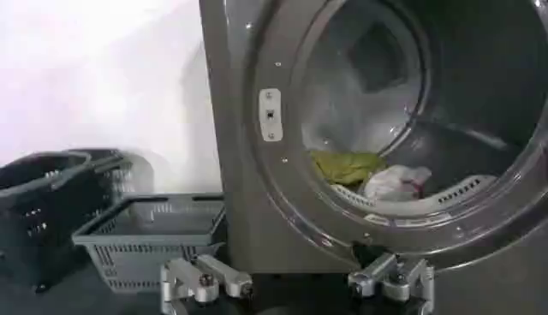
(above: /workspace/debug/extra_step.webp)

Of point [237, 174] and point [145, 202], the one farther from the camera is point [145, 202].
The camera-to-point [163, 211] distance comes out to 5 cm.
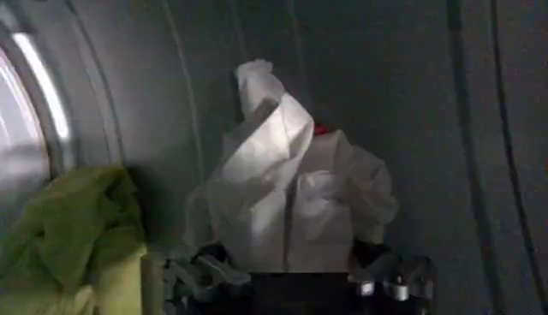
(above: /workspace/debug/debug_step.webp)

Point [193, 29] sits 16 cm from the camera.
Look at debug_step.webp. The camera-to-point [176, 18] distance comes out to 17 cm.
